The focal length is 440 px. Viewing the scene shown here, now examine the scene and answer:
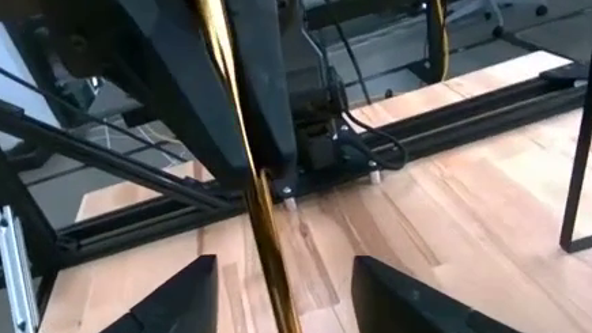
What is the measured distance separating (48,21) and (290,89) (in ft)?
1.226

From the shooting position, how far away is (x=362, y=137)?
59.2 cm

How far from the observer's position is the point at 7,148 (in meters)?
0.451

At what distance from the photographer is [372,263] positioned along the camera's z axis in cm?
10.0

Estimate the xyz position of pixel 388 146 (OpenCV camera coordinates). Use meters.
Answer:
(0.115, -0.025, 0.575)

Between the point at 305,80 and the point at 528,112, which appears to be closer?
the point at 305,80

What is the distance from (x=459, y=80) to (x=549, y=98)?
15.1cm

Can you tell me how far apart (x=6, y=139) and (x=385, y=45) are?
3.197 m

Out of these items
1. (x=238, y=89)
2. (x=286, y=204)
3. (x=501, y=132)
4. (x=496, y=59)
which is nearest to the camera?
(x=238, y=89)

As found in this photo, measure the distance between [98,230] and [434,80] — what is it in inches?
90.16

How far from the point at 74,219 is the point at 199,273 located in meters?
0.619

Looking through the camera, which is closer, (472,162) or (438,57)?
(472,162)

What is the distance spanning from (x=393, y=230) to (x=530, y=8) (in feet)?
11.117

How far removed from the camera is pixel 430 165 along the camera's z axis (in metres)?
0.548

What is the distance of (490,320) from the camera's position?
0.073m

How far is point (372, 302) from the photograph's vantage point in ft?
0.303

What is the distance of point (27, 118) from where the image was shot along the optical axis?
43.7cm

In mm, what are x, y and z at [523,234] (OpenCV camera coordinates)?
(207, 63, 423)

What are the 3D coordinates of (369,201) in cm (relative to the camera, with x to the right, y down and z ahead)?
(8.2, 4.1, 51.2)

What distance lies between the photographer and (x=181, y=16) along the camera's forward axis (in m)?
0.099

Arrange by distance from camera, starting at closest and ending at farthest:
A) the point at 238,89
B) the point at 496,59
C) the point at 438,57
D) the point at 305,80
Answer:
1. the point at 238,89
2. the point at 305,80
3. the point at 438,57
4. the point at 496,59

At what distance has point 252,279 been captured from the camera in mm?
444

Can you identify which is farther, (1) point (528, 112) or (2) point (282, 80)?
(1) point (528, 112)
